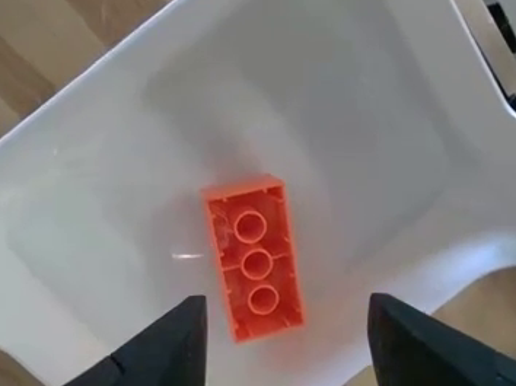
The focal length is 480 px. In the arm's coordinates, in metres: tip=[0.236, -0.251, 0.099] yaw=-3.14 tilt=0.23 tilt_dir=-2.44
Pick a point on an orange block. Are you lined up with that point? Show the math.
Orange block: pixel (247, 204)
Going straight down, the gripper lands at: (238, 235)
Error right in the image ≈ 0.004 m
Error up in the image ≈ 0.012 m
Image right, in the arm's axes = (cos(yaw), sin(yaw)) = (cos(-3.14), sin(-3.14)) = (-1.000, -0.002)
Image up, in the arm's axes = (-sin(yaw), cos(yaw)) = (0.002, -1.000)
Move = error right × image right + error up × image up = 0.004 × (-1.000, -0.002) + 0.012 × (0.002, -1.000) = (-0.004, -0.012) m
Target = tip + move = (0.236, -0.251) + (-0.004, -0.012) = (0.232, -0.263) m
Length of the move = √((-0.004)² + (-0.012)²) = 0.013 m
Lined up (within 0.02 m)? 0.013 < 0.02, so yes
